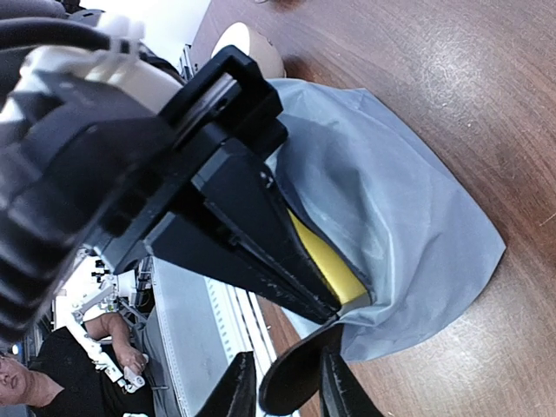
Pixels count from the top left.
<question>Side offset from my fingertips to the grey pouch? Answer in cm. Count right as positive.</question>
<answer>+2.7</answer>
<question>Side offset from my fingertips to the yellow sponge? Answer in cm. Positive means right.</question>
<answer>+2.5</answer>
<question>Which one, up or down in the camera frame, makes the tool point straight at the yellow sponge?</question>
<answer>up</answer>
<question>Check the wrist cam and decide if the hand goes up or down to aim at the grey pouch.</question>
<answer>up</answer>
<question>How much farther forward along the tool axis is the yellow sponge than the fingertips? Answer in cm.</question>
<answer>2.7</answer>
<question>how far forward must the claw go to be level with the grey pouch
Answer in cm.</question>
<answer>4.2</answer>
